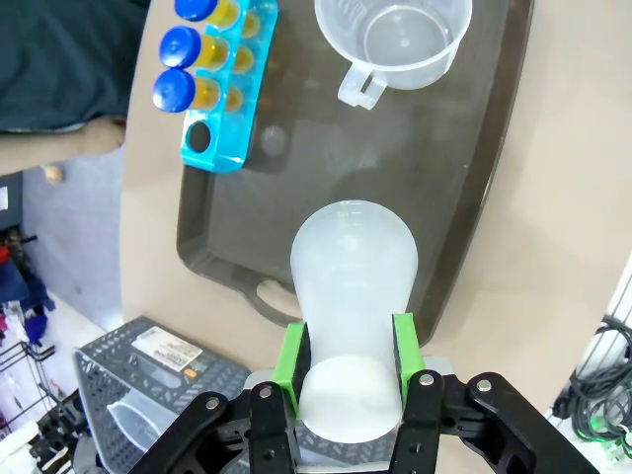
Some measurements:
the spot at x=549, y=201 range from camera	28.2 centimeters
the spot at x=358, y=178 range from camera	32.7 centimeters
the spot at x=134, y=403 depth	37.5 centimeters
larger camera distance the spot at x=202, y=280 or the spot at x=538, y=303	the spot at x=202, y=280
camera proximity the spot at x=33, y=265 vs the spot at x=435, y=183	the spot at x=435, y=183
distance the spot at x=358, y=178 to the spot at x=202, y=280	23.0 centimeters
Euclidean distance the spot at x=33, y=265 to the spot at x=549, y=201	306.7 centimeters
